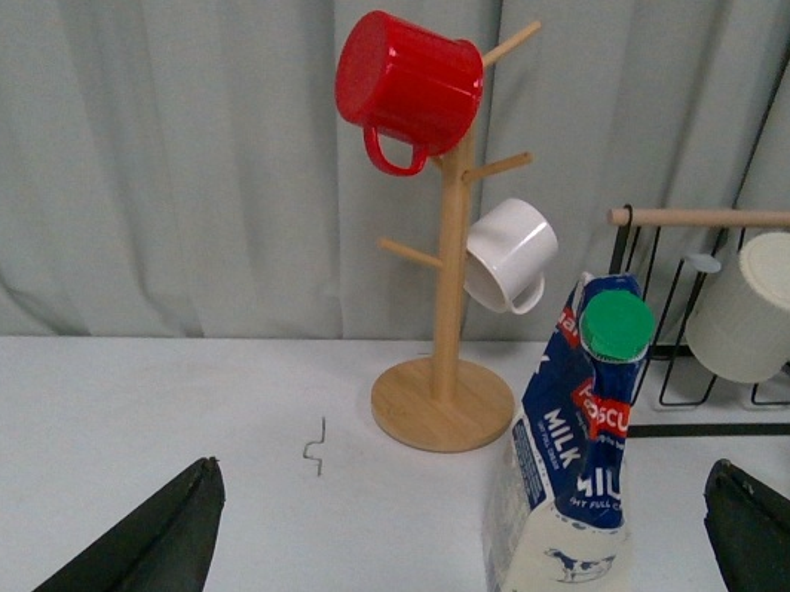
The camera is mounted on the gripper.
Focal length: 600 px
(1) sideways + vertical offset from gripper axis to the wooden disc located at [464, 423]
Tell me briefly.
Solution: Move 0.045m to the right and 0.238m down.
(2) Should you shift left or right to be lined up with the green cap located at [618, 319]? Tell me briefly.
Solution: Right, I think.
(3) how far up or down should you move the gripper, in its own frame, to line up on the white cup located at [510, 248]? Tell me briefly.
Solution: It's 0.097m down.
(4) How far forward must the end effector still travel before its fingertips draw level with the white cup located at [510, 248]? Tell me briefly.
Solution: About 0.351m.
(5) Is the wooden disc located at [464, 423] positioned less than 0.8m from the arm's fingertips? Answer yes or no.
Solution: yes
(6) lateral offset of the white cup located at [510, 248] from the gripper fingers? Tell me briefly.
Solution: Just about 0.077m to the right.
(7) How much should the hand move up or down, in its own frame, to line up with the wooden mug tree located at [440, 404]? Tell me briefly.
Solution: You'd move 0.236m down.
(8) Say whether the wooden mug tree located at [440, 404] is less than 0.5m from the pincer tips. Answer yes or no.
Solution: yes
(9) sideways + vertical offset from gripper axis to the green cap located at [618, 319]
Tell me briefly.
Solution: Move the gripper 0.087m to the right and 0.052m down.
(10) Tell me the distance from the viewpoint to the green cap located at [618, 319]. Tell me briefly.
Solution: About 0.259m.
